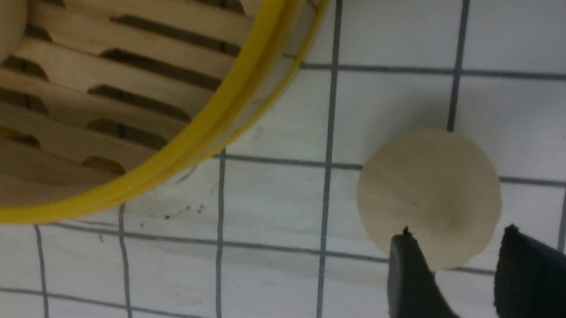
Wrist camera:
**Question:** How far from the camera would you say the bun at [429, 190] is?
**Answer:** Approximately 14.4 centimeters.

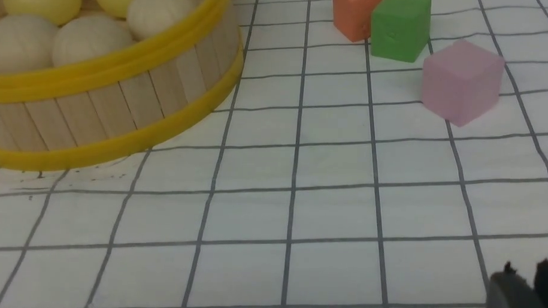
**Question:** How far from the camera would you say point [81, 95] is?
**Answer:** Approximately 32.2 centimeters.

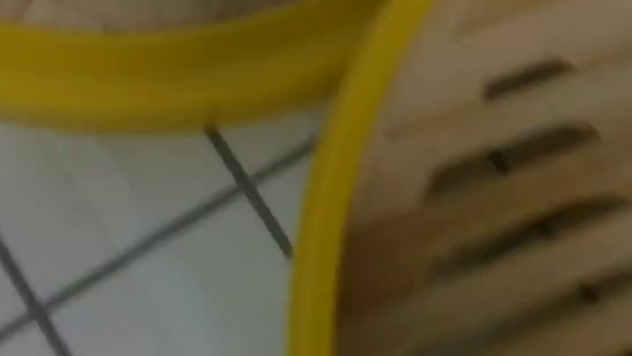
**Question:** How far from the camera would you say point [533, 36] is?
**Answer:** Approximately 19.1 centimeters.

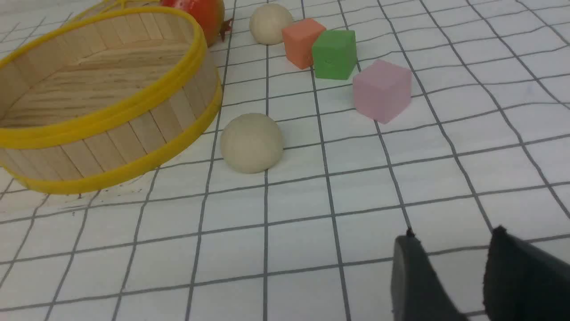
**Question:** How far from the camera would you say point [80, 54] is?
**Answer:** Approximately 45.9 centimeters.

